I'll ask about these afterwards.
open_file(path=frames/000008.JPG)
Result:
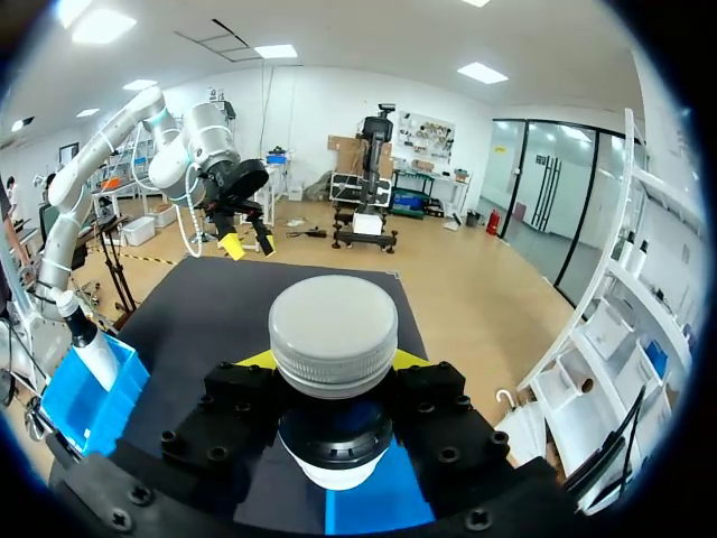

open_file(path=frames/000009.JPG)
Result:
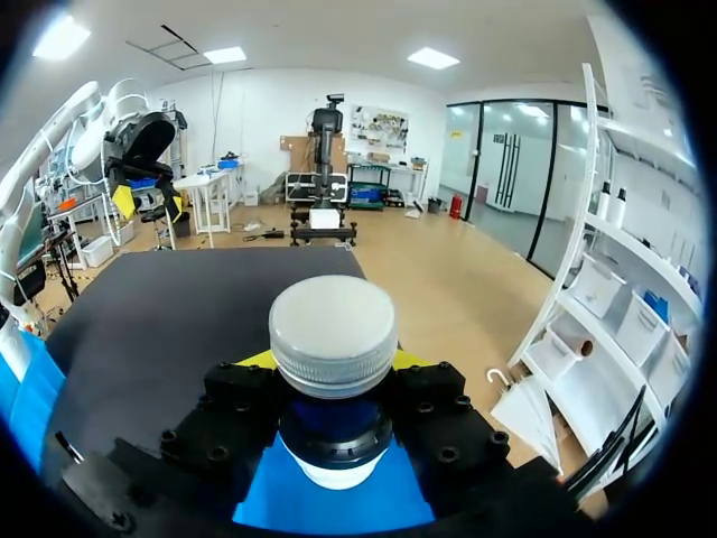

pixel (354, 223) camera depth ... 2.5 m
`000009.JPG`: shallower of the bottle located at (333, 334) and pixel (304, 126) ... the bottle located at (333, 334)
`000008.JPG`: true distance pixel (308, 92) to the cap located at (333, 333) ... 4.4 m
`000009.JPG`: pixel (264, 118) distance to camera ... 3.3 m
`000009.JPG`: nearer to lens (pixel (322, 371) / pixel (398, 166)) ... pixel (322, 371)
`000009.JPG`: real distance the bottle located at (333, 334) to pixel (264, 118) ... 4.3 m
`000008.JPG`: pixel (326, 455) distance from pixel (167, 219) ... 3.4 m
